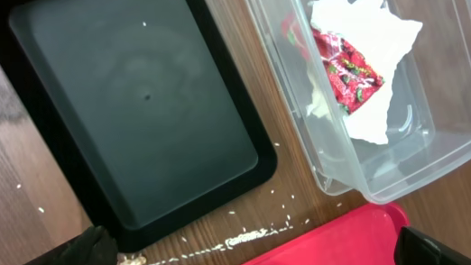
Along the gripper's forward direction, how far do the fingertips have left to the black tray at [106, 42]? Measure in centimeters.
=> about 24.0 cm
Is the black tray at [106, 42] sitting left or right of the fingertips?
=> left
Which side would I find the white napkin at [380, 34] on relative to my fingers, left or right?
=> right
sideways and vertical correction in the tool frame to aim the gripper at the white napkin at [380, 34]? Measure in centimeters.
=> 14.5 cm right, 3.2 cm up
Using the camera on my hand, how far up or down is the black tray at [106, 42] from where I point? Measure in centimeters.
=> 2.9 cm up
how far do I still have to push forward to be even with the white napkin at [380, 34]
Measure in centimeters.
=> about 28.6 cm
